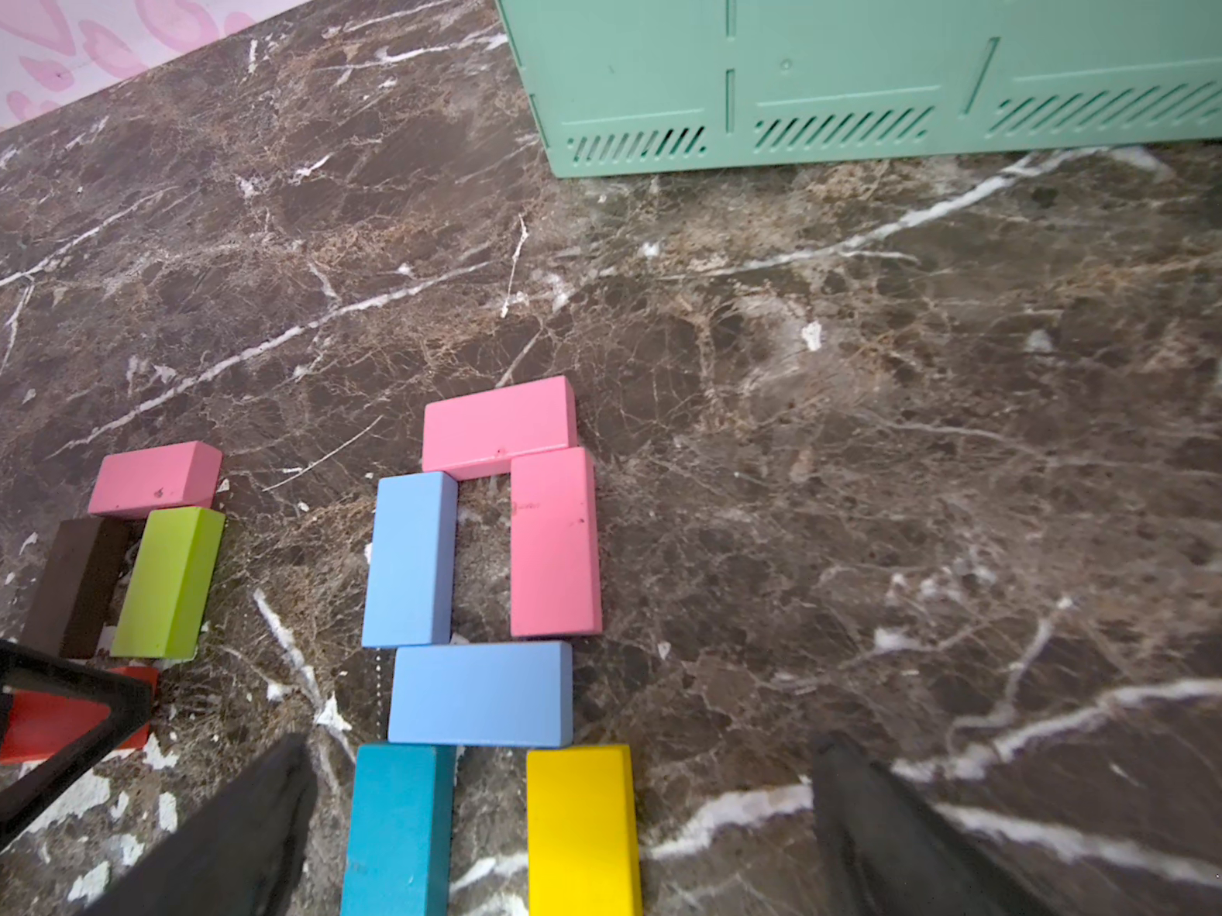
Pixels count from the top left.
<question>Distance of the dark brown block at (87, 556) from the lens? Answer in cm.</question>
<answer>That's 24.3 cm.</answer>
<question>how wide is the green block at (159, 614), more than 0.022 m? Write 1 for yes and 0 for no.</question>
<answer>1</answer>
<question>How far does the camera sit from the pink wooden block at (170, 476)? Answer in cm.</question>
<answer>Its depth is about 24.5 cm.</answer>
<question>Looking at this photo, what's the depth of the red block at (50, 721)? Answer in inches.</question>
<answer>8.5 in or so.</answer>
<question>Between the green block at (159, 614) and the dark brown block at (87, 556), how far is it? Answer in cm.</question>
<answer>They're about 6.0 cm apart.</answer>
